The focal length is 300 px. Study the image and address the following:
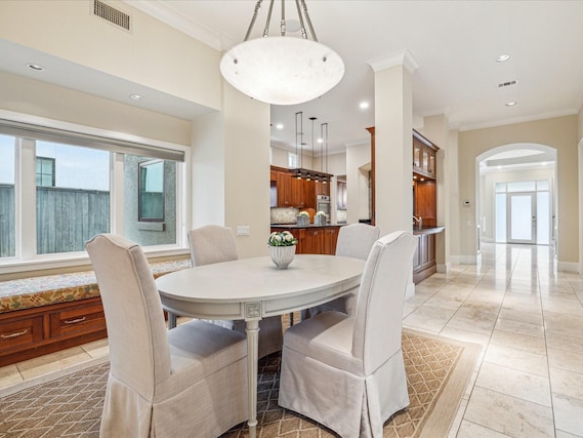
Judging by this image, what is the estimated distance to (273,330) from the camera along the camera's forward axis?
2430mm

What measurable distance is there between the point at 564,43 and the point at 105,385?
573 cm

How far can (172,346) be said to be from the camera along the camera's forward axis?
1596 millimetres

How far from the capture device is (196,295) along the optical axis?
1458 millimetres

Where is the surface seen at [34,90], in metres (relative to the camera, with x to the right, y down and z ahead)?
(-2.41, -1.20, 2.90)

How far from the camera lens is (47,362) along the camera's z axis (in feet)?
8.08

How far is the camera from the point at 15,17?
2.27 meters

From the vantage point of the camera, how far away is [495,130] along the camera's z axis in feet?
21.3

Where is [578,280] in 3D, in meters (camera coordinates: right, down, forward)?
(4.87, 1.04, 4.95)

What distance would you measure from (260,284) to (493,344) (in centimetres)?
232

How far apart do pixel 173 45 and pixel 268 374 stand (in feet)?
10.8

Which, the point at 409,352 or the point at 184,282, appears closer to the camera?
the point at 184,282

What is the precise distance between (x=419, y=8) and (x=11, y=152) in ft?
13.8

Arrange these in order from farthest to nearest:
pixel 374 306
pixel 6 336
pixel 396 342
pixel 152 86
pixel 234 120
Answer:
pixel 234 120 → pixel 152 86 → pixel 6 336 → pixel 396 342 → pixel 374 306

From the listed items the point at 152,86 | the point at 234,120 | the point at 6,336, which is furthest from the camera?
the point at 234,120

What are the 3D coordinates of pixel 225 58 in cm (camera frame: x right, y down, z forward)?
(-42, -103, 194)

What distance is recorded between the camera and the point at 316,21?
3.12 metres

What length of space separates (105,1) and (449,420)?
4.07 metres

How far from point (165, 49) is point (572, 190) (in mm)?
7309

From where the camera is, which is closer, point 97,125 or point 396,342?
point 396,342

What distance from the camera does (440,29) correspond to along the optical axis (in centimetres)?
324

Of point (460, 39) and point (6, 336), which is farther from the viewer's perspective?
point (460, 39)

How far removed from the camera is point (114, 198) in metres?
3.61
